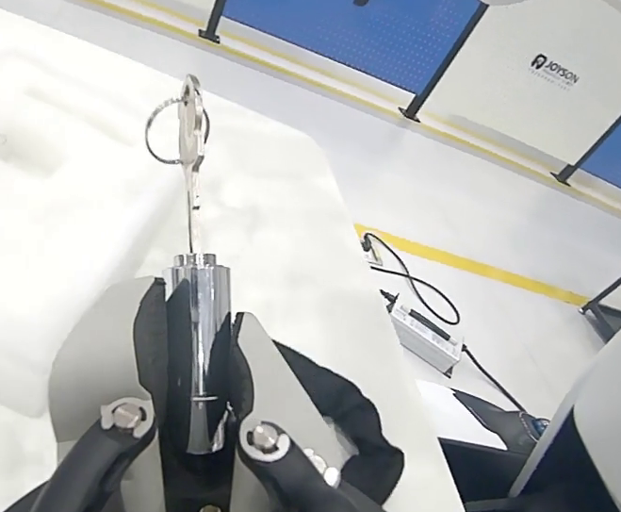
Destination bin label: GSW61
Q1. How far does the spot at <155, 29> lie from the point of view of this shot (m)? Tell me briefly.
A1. 2.68 metres, roughly.

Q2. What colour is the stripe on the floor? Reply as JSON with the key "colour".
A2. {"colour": "yellow"}

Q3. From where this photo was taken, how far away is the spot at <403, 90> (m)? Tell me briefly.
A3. 3.40 metres, roughly.

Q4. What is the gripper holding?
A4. A shiny metal cylinder

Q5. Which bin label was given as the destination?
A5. GSW61

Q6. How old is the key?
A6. I can't tell the key's age from a photo.

